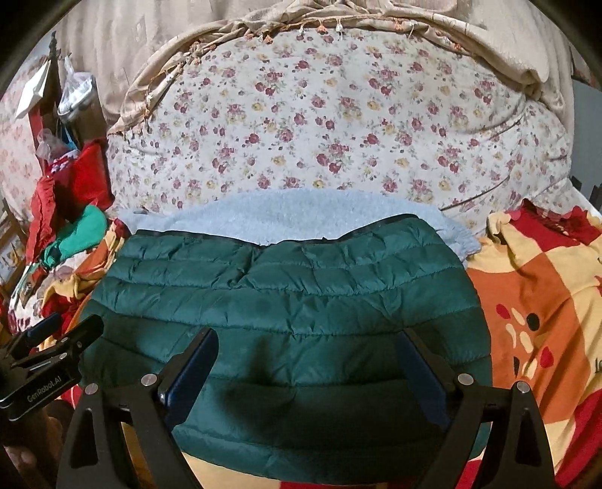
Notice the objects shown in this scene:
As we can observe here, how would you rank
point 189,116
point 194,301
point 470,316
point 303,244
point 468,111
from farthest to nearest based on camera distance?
point 189,116 → point 468,111 → point 303,244 → point 194,301 → point 470,316

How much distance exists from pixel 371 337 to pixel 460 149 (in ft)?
1.594

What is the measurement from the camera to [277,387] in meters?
0.139

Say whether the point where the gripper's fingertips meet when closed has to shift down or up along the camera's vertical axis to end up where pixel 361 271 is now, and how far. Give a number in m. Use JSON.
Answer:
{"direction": "up", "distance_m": 0.031}

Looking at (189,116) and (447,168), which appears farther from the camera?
(189,116)

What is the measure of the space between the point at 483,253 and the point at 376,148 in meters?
0.305

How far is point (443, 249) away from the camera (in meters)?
0.219

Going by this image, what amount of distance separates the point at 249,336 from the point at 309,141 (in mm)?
417

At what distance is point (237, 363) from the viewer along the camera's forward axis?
0.149 meters

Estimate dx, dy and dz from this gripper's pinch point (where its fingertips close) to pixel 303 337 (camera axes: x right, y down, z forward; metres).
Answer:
(-0.001, 0.016, 0.038)

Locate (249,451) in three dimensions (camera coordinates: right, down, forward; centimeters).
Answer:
(-3.5, 12.0, 11.2)

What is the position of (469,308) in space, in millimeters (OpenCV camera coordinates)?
(142, 36, 159)

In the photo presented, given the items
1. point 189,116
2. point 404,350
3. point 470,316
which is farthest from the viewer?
point 189,116

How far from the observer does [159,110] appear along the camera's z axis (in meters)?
0.471

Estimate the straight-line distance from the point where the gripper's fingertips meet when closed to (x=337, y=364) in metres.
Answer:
0.043

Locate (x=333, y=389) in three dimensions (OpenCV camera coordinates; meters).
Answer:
(0.020, 0.081, 0.136)

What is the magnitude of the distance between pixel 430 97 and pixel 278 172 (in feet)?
1.282

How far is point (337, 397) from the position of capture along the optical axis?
0.131 m

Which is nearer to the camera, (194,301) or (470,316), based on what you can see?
(470,316)

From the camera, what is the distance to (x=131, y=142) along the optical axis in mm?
534

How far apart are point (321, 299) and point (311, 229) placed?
23.7 centimetres

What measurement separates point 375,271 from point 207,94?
0.589m

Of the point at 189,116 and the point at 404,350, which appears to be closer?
the point at 404,350

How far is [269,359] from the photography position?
0.499 ft

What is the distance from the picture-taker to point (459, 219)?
1.313 feet

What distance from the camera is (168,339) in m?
0.163

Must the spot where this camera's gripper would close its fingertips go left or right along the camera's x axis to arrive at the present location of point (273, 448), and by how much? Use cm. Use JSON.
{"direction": "left", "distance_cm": 2.0}
